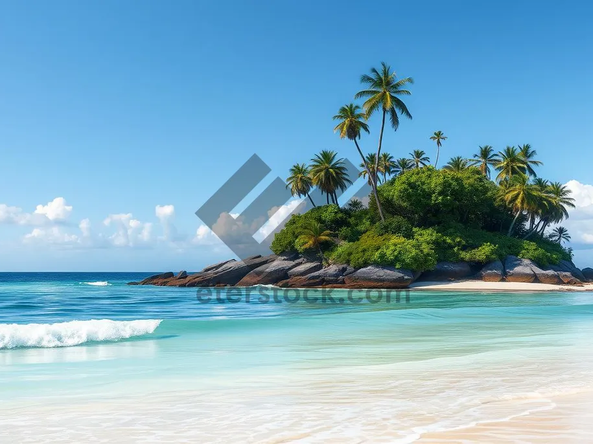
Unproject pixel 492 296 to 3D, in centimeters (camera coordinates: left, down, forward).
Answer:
(-1336, 509, 3244)

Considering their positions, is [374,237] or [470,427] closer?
[470,427]

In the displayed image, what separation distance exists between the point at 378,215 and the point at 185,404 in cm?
4790

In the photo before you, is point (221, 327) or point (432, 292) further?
point (432, 292)

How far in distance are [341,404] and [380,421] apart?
2.89ft

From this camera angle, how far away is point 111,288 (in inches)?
2188

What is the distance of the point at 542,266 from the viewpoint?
48029 mm

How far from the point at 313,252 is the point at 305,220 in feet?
13.1

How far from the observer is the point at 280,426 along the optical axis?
4880 millimetres

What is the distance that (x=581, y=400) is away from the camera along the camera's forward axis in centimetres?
565

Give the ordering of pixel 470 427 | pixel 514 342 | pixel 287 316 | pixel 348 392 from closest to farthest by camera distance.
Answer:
1. pixel 470 427
2. pixel 348 392
3. pixel 514 342
4. pixel 287 316

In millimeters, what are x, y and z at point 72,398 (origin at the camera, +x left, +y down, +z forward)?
(3124, 2462, 6704)

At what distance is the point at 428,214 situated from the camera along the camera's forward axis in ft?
167

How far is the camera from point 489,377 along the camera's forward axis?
7.34m

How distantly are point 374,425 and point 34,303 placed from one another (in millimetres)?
29162

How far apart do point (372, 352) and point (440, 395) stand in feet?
15.1

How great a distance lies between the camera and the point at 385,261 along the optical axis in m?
43.9

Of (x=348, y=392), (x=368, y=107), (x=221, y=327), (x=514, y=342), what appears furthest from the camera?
(x=368, y=107)

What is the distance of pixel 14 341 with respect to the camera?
472 inches

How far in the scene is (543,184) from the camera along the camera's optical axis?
2290 inches

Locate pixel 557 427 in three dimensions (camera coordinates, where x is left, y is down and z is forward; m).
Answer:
(-2.44, 1.93, 4.47)

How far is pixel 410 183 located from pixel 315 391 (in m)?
44.1
